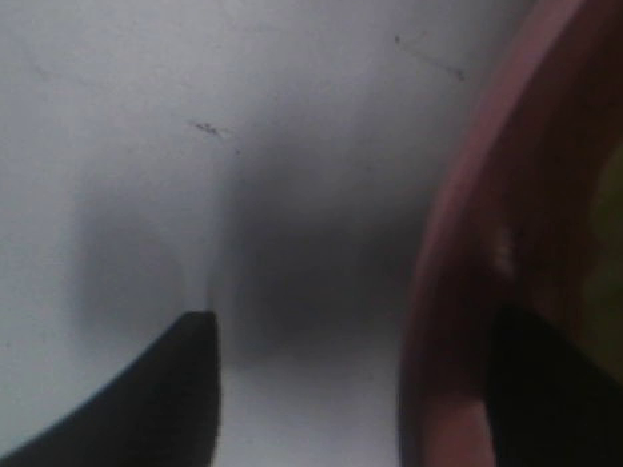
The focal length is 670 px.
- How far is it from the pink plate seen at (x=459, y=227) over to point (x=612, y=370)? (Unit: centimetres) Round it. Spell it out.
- four centimetres
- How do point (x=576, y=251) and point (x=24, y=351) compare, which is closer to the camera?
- point (x=576, y=251)
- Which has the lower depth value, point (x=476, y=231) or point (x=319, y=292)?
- point (x=476, y=231)
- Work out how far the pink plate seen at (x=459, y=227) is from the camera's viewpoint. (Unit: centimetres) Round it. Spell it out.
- eleven centimetres
